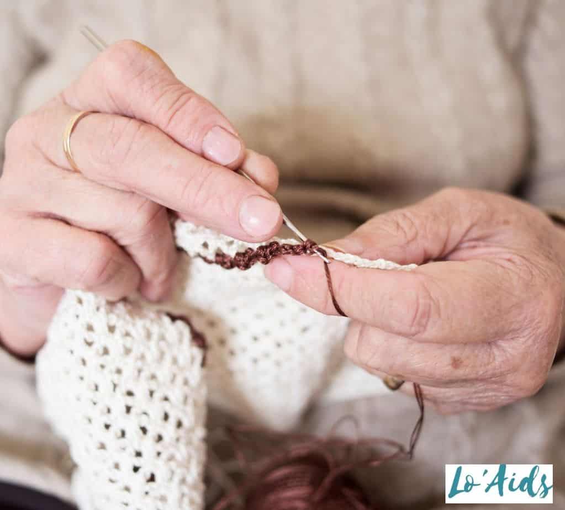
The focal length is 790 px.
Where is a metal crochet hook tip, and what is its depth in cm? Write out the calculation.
Position in the image: (104, 45)
Endpoints: (82, 26), (329, 262)
Apparent span = sqrt((329 - 82)^2 + (262 - 26)^2) = 342 px
Actual span: about 12.4 cm
Depth = focal length * actual span / apparent span = 790 * 12.4 / 342 = 28.6 cm
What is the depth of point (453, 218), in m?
0.273
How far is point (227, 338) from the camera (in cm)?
29.3
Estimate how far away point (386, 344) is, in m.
0.251
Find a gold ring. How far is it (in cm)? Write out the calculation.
Position in the image: (68, 137)
Endpoints: (70, 167), (78, 112)
Apparent span = sqrt((78 - 70)^2 + (167 - 112)^2) = 56 px
Actual span: about 1.7 cm
Depth = focal length * actual span / apparent span = 790 * 1.7 / 56 = 24.0 cm
